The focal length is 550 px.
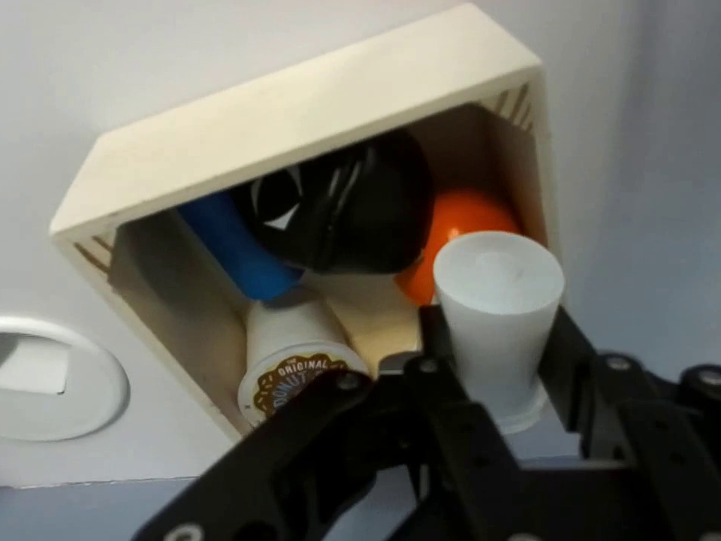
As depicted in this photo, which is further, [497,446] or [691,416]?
[691,416]

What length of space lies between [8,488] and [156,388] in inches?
4.54

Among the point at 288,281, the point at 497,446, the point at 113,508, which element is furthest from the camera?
the point at 113,508

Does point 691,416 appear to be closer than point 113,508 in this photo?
Yes

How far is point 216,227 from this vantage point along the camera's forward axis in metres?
0.189

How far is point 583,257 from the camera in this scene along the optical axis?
0.260m

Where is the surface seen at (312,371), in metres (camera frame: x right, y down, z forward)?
(-0.018, 0.039, 0.213)

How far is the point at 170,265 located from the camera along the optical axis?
200 millimetres

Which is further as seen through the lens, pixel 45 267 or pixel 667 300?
pixel 667 300

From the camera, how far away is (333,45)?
186mm

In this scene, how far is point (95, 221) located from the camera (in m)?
0.146

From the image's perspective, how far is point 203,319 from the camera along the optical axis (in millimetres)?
213

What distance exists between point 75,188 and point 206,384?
7.8cm

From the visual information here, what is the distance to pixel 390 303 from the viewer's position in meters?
0.250

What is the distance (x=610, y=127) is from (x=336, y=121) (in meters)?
0.130

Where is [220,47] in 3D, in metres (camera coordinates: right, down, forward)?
(-0.045, -0.072, 0.183)

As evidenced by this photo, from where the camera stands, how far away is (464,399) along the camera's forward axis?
10.9cm

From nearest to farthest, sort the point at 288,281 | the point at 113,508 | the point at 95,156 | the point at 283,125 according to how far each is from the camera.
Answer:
1. the point at 283,125
2. the point at 95,156
3. the point at 288,281
4. the point at 113,508

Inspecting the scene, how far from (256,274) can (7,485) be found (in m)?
0.226

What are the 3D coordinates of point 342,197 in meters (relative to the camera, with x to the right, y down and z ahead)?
(-0.005, -0.022, 0.166)

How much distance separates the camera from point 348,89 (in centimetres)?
15.8

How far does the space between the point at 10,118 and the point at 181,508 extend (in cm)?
16.1

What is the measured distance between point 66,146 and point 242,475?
0.507ft
